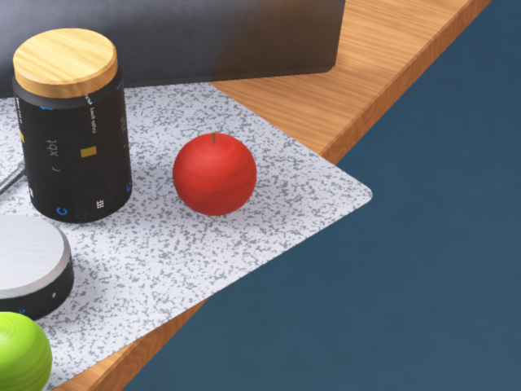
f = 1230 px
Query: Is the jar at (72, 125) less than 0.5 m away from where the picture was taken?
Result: no
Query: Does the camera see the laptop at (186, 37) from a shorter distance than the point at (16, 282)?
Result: no
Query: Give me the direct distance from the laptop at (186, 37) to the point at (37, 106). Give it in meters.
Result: ~0.198 m
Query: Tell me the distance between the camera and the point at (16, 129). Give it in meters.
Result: ~1.011 m
